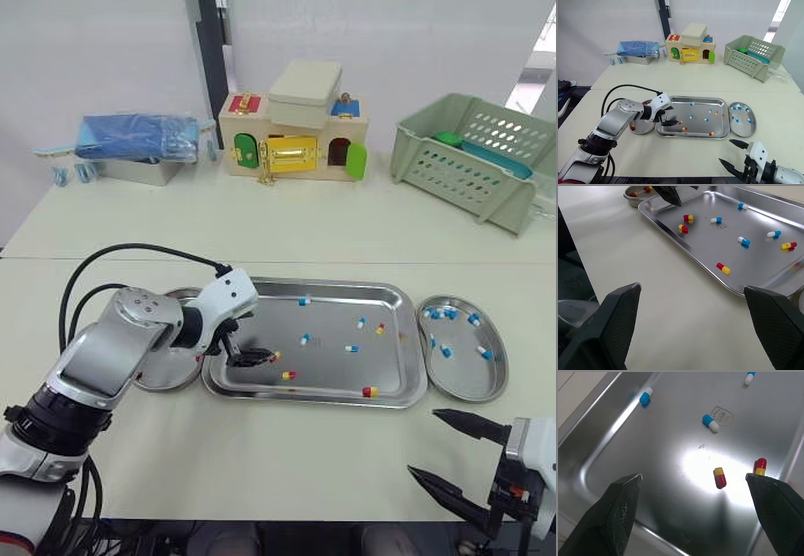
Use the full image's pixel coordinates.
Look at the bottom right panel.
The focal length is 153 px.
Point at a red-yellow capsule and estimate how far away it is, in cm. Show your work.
Position in the image: (719, 477)
Opposite edges: (716, 468), (722, 488)
Size in the image = √((722 − 716)² + (488 − 468)²) = 21 px
Physical size ≈ 1.8 cm
Depth = focal length × physical size ÷ size in the image = 153 × 1.8 ÷ 21 = 13.1 cm
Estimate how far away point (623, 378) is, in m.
0.146
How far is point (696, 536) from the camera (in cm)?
12.1
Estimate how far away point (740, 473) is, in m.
0.137
